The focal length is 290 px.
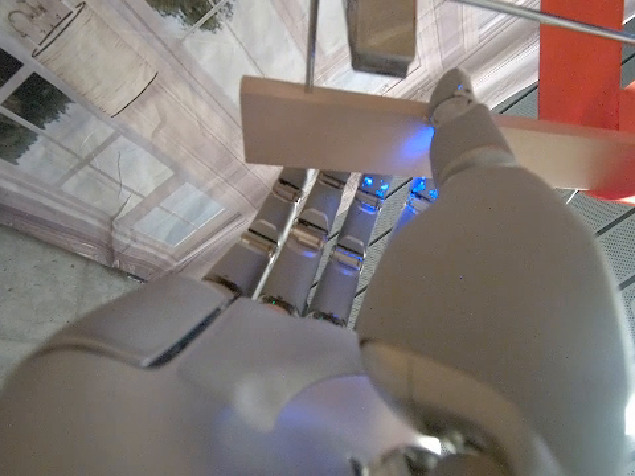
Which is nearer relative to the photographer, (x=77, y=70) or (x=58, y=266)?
(x=77, y=70)

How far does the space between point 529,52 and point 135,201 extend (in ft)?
3.201

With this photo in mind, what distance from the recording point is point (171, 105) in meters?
0.579

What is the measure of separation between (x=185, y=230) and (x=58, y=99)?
324 millimetres

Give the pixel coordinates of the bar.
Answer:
(364, 120)

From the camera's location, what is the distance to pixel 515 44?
2.163 ft

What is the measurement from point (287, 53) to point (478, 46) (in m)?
0.444

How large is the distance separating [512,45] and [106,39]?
807 millimetres

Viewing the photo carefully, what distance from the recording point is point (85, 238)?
0.725 meters

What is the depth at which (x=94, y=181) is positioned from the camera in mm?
641

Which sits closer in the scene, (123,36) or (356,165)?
(356,165)

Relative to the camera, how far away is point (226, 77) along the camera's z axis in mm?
568

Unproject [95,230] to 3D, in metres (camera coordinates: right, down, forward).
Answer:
(-0.480, -0.013, 0.719)

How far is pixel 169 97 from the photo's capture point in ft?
1.866

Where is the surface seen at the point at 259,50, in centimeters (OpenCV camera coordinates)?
(-9.8, -30.7, 55.2)

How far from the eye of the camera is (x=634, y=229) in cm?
105.1

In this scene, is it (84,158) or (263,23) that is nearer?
(263,23)

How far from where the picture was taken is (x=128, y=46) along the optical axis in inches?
19.95
